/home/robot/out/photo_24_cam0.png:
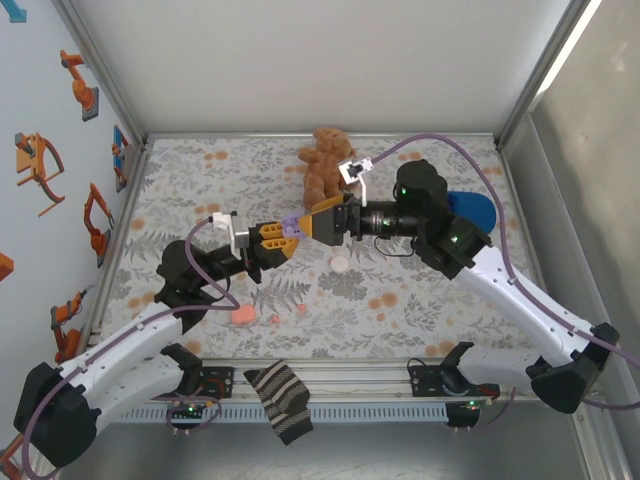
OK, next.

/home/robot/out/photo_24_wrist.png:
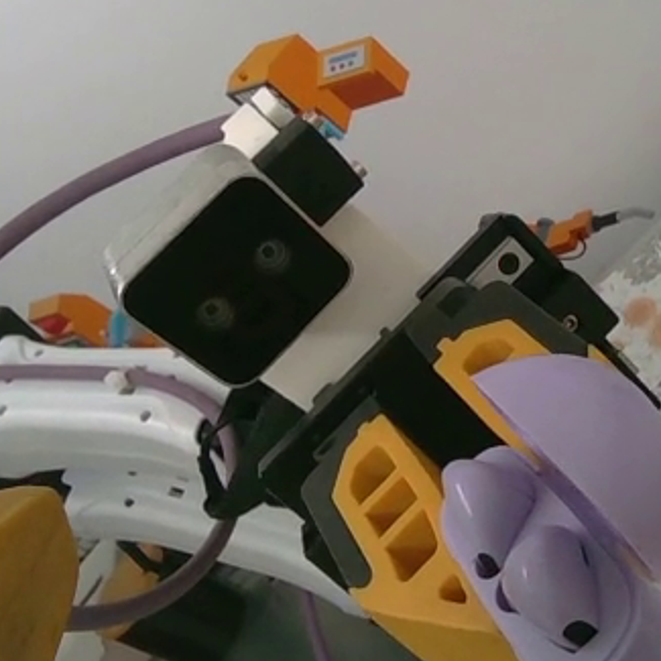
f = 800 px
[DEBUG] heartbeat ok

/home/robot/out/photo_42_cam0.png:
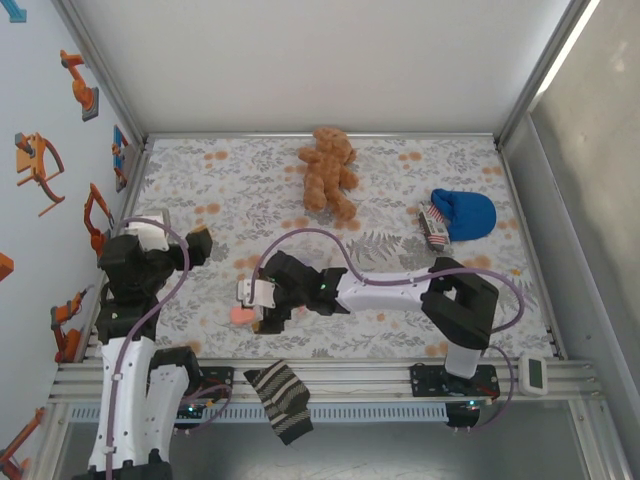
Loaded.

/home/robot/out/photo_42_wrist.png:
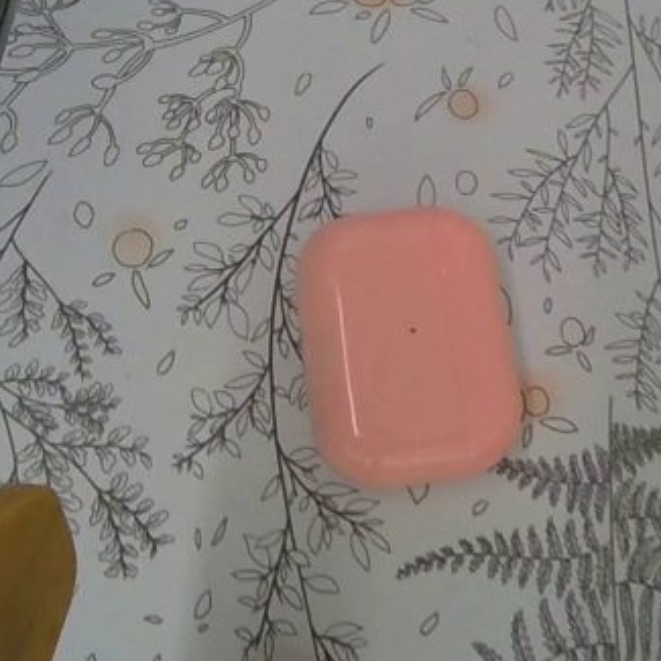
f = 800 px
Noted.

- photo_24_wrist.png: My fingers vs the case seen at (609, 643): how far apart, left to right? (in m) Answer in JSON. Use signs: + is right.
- {"right_m": 0.021}
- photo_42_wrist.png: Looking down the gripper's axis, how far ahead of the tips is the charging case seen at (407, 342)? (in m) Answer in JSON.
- {"answer_m": 0.072}
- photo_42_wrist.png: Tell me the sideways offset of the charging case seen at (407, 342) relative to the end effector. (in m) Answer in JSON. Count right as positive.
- {"right_m": -0.009}
